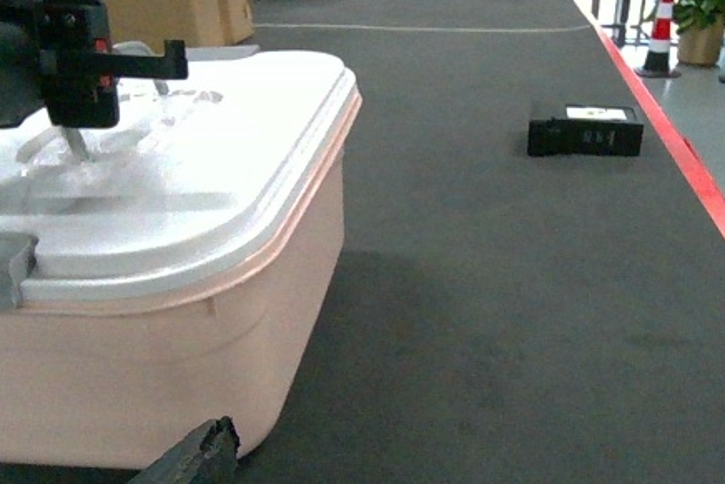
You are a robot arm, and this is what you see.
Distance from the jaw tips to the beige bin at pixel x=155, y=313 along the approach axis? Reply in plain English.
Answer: The approach-axis offset between the TCP and the beige bin at pixel x=155, y=313 is 0.16 meters.
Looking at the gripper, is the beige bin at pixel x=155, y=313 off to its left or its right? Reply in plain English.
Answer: To center on the beige bin at pixel x=155, y=313, the arm must translate left.
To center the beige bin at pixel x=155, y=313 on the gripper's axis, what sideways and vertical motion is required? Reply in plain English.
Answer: In the end effector's frame, pointing the fingers straight at the beige bin at pixel x=155, y=313 calls for a shift of 0.13 meters left and 0.08 meters down.
